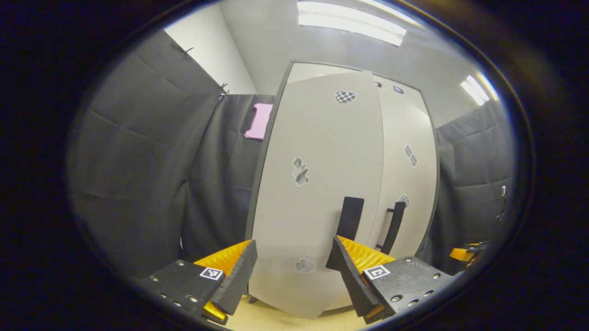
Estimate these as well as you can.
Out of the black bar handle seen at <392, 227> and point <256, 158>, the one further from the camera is point <256, 158>.
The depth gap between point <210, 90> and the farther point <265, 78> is 1229 millimetres.
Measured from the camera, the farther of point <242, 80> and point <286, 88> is point <242, 80>.
